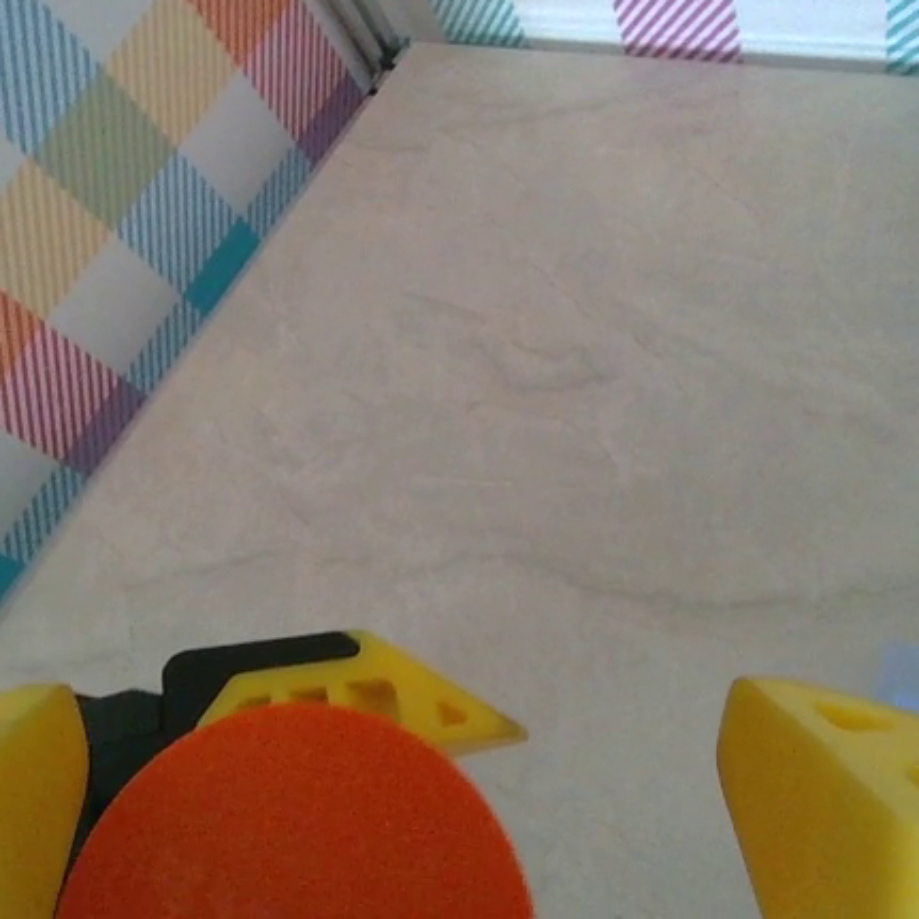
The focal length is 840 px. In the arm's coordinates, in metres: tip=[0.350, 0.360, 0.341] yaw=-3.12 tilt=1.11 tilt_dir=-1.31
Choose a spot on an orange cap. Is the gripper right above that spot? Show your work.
Orange cap: pixel (297, 821)
Spot straight below the gripper: (395, 726)
Gap right in the image ≈ -0.009 m
Gap up in the image ≈ -0.011 m
Image right, in the arm's axes = (cos(yaw), sin(yaw)) = (cos(-3.12), sin(-3.12)) = (-1.000, -0.022)
Image up, in the arm's axes = (-sin(yaw), cos(yaw)) = (0.022, -1.000)
Move = gap right × image right + gap up × image up = -0.009 × (-1.000, -0.022) + (-0.011) × (0.022, -1.000) = (0.009, 0.011) m
New position = tip + move = (0.350, 0.360) + (0.009, 0.011) = (0.359, 0.371) m
Distance to move = √(0.009² + 0.011²) = 0.014 m
Lined up (within 0.02 m)? 0.014 < 0.02, so yes
